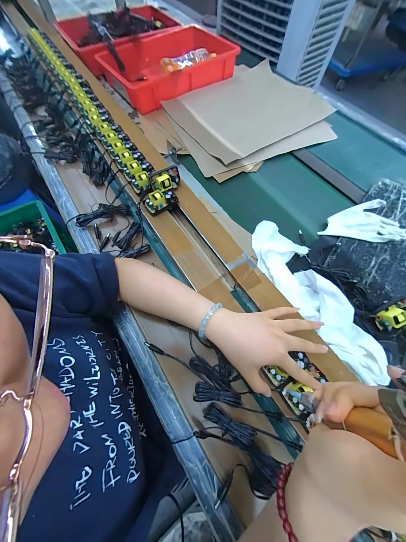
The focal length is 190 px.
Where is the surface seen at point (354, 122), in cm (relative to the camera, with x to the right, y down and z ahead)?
(52.2, -51.2, 65.1)

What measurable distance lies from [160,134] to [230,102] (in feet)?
1.259

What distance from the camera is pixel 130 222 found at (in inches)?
18.12

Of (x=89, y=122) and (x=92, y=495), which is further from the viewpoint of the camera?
(x=89, y=122)

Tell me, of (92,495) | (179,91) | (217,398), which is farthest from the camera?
(179,91)

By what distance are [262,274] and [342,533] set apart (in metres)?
0.280

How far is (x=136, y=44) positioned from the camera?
0.696m

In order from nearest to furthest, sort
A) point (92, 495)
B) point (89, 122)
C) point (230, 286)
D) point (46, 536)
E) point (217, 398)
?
point (46, 536) → point (92, 495) → point (217, 398) → point (230, 286) → point (89, 122)

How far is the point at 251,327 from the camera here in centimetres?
26.0

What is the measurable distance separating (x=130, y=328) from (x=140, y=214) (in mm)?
233

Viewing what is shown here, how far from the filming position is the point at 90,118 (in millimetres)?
485

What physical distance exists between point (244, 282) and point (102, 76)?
36.23 inches

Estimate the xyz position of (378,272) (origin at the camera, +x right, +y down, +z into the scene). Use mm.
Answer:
(376, 4, 404)

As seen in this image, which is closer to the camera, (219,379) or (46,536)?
(46,536)

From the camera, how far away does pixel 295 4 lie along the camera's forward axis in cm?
76.2

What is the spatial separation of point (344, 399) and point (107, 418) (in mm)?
270

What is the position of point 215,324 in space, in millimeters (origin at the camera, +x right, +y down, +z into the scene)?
(16, 71, 252)

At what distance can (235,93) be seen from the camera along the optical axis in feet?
2.376

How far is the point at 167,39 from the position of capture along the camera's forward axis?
0.711 m

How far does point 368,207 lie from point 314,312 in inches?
12.44

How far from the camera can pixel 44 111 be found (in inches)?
22.87

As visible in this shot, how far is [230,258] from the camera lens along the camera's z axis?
1.206ft

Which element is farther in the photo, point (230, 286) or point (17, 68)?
point (17, 68)
